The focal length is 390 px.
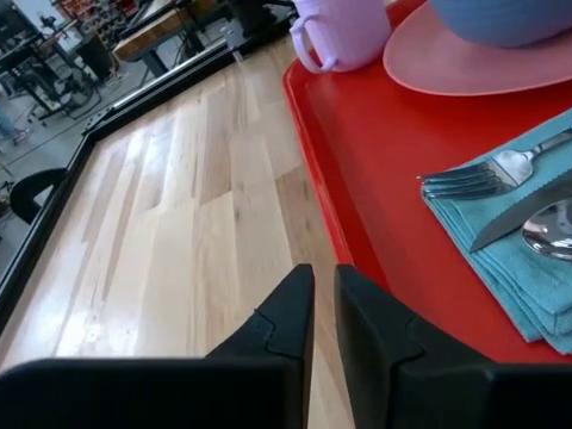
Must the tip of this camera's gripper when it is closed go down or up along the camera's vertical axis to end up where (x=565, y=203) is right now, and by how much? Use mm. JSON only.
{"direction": "up", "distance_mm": 26}

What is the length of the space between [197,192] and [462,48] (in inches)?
11.45

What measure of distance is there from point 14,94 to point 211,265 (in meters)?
5.668

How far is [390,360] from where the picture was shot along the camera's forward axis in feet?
0.215

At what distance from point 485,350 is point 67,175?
0.621m

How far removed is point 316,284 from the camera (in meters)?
0.247

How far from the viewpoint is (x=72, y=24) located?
15.711 ft

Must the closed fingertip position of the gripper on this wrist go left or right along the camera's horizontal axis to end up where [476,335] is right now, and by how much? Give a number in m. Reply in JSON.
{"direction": "right", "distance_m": 0.077}

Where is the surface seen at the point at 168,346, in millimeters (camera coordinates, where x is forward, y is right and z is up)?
(271, -82, -93)

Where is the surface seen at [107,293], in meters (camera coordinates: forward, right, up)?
(0.353, -0.162, -0.072)

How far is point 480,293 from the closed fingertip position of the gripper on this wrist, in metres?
0.119

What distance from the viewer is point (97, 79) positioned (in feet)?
16.329

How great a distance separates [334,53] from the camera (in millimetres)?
401

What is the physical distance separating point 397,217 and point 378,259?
3.4 cm

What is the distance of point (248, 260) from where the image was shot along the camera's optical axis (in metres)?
0.295

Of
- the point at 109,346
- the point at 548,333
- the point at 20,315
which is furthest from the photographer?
the point at 20,315

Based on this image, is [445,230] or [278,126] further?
[278,126]

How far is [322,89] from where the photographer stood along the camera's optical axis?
0.429 m

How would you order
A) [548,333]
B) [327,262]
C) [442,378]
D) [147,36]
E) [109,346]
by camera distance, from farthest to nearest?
[147,36] > [109,346] > [327,262] > [548,333] > [442,378]

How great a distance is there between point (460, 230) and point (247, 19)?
22.00 inches

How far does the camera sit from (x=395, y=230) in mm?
243

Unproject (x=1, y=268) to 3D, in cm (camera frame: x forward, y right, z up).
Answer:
(275.6, -202.3, -38.7)

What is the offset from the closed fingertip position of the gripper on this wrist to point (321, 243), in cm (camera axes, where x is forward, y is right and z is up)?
(16.2, 1.3, -0.1)

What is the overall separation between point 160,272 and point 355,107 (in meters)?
0.236

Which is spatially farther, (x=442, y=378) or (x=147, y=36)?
(x=147, y=36)

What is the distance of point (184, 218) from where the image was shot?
38.2 centimetres

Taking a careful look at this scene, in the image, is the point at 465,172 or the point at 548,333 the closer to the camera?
the point at 548,333
